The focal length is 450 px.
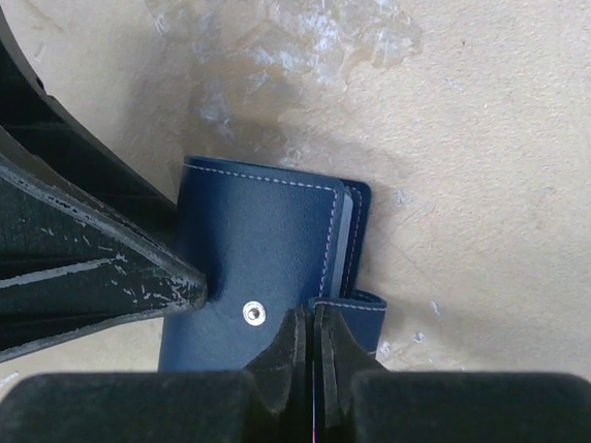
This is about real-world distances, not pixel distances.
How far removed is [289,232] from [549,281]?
0.09 meters

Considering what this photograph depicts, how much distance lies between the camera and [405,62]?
0.17m

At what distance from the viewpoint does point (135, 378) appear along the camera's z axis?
35mm

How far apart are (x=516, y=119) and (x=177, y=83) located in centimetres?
14.1

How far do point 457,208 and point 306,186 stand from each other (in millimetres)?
57

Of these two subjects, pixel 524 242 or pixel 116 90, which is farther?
pixel 116 90

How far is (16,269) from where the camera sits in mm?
135

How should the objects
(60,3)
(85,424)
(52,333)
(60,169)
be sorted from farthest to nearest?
(60,3), (60,169), (52,333), (85,424)

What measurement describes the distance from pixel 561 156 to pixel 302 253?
95 mm

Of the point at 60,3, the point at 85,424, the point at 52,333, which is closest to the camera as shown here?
the point at 85,424

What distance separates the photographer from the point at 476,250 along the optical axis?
0.526 ft

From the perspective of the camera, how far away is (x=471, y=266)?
0.530 feet

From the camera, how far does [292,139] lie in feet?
0.60

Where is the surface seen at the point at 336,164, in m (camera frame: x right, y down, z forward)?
(0.016, -0.023, 0.177)

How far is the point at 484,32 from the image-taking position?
15.4cm

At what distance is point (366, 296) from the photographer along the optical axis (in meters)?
0.17

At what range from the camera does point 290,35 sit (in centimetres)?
18.1

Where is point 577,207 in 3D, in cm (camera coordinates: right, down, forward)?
(9.7, -0.5, 14.7)

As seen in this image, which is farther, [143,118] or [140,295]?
[143,118]

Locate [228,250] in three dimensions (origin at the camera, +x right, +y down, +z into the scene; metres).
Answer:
(-0.024, 0.011, 0.167)

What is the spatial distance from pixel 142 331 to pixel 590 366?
0.19 m

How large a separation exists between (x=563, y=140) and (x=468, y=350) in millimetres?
82

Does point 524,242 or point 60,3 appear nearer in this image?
point 524,242
